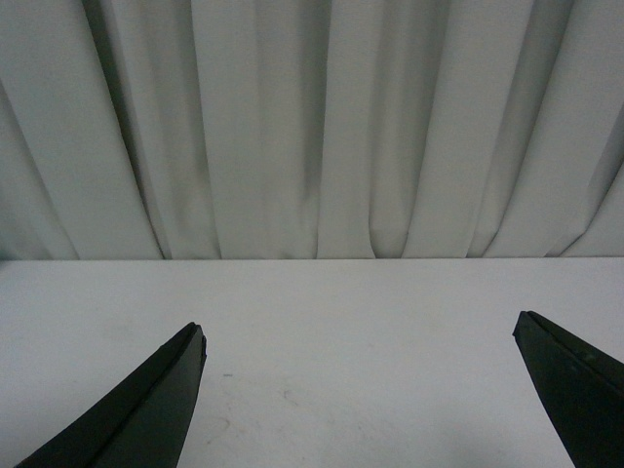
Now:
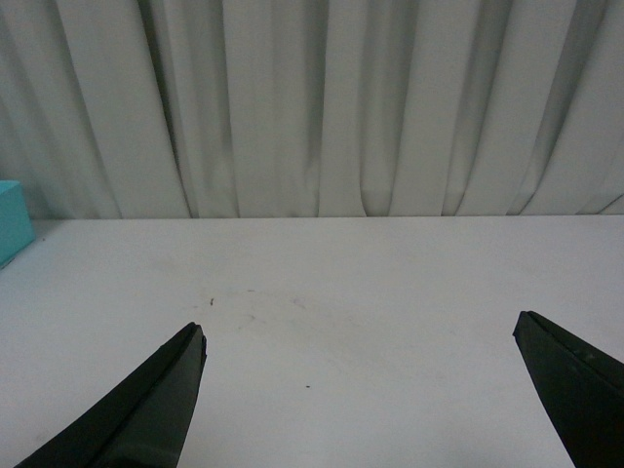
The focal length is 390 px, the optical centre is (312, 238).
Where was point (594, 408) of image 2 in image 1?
on the gripper
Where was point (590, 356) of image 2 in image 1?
on the gripper
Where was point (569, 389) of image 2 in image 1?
on the gripper
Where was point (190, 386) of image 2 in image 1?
on the gripper
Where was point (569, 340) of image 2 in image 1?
on the gripper
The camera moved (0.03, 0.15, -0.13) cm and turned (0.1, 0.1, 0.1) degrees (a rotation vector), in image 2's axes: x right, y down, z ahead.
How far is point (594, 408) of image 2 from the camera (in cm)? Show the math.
In image 1: it moves with the camera, so can't triangulate
Estimated depth: about 7.6 cm
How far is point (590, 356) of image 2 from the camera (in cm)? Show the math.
In image 1: it moves with the camera, so can't triangulate
Estimated depth: about 7.9 cm
